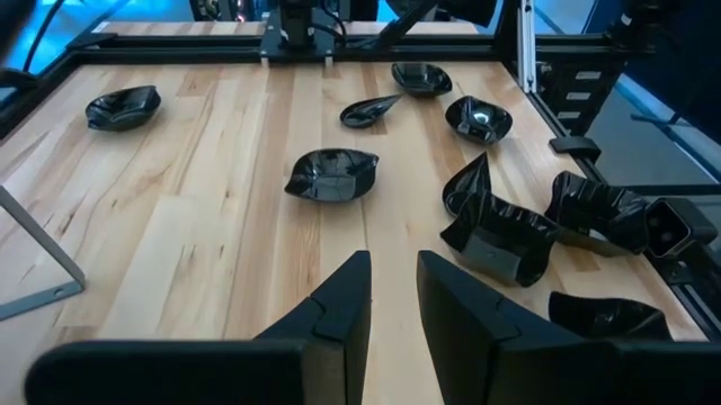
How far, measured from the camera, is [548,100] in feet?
2.336

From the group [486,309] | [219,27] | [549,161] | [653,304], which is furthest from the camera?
[219,27]

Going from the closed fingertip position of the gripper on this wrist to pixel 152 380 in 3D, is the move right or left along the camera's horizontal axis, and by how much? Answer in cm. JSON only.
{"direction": "left", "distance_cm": 3.1}

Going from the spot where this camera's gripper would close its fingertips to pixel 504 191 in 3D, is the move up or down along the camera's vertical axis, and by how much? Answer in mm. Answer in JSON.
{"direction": "up", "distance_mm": 35}

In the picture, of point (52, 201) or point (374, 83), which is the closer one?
point (52, 201)

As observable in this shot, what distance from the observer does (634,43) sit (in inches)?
25.23

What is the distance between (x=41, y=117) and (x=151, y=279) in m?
0.355

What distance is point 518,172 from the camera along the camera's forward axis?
17.26 inches

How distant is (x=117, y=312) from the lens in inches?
11.78

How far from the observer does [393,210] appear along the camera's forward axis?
0.389 meters

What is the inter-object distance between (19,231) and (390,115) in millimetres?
439

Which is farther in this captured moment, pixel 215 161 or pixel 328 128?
pixel 328 128

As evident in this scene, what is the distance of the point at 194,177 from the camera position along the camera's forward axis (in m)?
0.418

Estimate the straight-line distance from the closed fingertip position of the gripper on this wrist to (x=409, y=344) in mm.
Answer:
201

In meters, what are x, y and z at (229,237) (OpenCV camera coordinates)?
(-0.131, 0.031, 0.358)

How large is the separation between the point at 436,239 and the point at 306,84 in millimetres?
347

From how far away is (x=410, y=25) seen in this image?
1.978 ft

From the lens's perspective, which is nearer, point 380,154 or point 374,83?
point 380,154

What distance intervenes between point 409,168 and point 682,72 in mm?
2537

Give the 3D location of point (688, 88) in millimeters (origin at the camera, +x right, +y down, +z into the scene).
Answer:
(1859, -672, 2058)

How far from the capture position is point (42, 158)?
43.4 centimetres

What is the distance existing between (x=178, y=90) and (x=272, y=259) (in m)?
0.365

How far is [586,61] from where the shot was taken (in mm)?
656

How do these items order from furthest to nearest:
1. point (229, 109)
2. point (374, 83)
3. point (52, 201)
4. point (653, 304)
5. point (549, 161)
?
1. point (374, 83)
2. point (229, 109)
3. point (549, 161)
4. point (52, 201)
5. point (653, 304)

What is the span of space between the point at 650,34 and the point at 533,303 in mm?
605

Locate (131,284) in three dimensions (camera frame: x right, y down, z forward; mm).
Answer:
(-204, 69, 318)

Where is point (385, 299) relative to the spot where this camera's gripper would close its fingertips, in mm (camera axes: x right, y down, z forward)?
(10, 62, 205)
